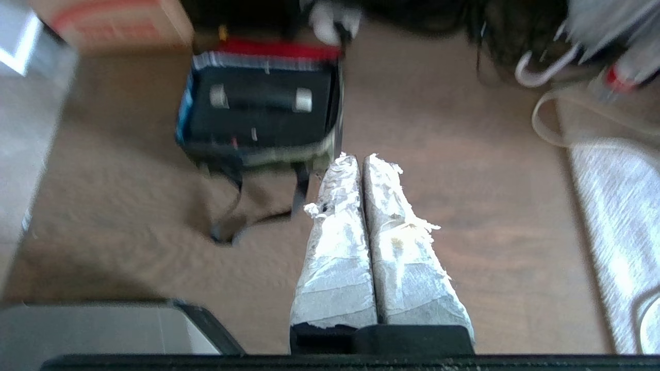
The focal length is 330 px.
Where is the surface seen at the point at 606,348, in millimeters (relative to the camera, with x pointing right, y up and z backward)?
(500, -288, -599)

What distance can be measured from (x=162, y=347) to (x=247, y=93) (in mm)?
441

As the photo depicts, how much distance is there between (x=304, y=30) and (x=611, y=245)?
84.4 centimetres

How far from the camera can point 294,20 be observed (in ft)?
2.69

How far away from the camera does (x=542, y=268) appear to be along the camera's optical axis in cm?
65.2

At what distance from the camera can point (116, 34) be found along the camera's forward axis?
2.613 ft

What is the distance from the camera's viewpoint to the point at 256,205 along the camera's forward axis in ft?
2.36

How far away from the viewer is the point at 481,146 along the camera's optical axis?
73.7 cm

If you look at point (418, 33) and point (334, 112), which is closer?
point (334, 112)

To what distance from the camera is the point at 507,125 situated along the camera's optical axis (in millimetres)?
749

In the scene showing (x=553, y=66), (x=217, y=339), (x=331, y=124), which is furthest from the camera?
(x=553, y=66)

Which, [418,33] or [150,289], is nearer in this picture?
[150,289]

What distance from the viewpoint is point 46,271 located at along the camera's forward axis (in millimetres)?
696

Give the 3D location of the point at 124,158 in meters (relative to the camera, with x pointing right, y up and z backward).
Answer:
(-0.483, 0.072, -0.770)

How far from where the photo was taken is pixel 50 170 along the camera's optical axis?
76.9 centimetres

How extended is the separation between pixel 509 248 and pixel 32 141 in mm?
1117

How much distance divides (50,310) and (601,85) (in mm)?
1075

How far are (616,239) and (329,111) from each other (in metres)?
0.63

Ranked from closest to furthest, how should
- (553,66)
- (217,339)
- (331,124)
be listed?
1. (217,339)
2. (331,124)
3. (553,66)

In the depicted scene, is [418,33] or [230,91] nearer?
[230,91]

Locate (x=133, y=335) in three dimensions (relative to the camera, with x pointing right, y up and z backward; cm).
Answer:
(-24.6, -18.2, -41.1)

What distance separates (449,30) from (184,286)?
86.0 cm

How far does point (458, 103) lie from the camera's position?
77.3 centimetres
